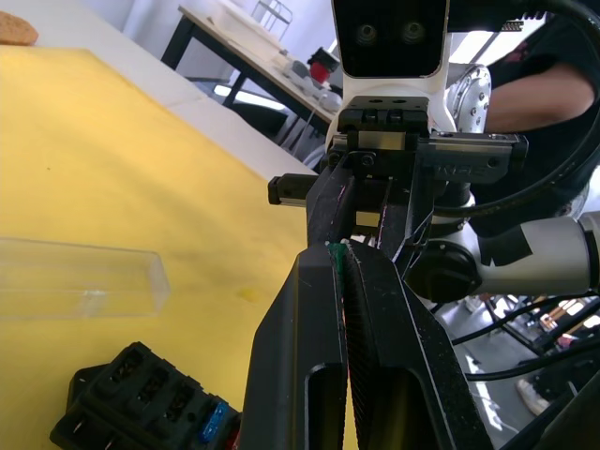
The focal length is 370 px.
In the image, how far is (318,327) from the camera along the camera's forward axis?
6.2 centimetres

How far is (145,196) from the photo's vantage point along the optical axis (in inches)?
12.78

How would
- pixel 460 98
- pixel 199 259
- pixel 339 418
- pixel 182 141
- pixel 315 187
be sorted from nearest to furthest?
pixel 339 418, pixel 315 187, pixel 460 98, pixel 199 259, pixel 182 141

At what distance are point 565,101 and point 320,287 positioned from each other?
76.5cm

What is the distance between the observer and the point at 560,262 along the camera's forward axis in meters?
0.314

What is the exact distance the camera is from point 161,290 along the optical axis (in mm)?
248

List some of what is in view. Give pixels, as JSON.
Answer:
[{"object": "clear cover", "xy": [80, 278]}]

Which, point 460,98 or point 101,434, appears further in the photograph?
point 460,98

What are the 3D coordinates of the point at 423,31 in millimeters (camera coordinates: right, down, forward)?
(47, -72, 139)

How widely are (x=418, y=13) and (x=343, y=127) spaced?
0.052 metres

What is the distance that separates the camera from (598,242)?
1.008 ft

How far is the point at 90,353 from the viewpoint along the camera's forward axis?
0.191 meters

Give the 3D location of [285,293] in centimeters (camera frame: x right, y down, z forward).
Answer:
(-0.3, 1.4, 7.1)

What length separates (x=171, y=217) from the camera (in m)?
0.322

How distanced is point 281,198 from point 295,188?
10 millimetres

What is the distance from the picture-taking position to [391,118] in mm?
158

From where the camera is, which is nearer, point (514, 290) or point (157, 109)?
point (514, 290)

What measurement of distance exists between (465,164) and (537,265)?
222 mm
